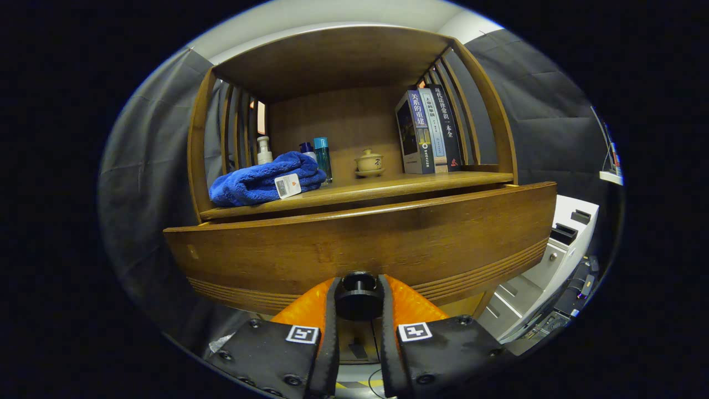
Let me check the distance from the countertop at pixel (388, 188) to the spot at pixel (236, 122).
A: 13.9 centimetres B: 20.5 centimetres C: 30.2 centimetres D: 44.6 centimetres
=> D
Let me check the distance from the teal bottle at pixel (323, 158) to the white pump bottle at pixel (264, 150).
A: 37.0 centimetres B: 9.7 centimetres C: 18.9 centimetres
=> C
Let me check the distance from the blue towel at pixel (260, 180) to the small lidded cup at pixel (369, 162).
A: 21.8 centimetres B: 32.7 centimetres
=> B
